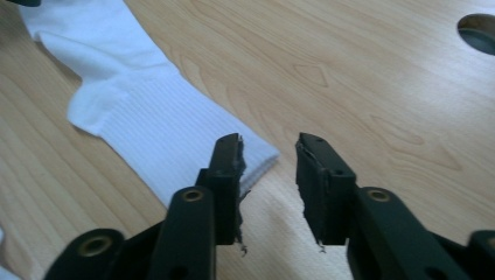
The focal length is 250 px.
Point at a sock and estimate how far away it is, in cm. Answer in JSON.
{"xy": [137, 105], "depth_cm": 18.5}
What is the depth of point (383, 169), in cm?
15.9
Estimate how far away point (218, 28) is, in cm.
21.9
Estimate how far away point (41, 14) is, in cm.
22.1
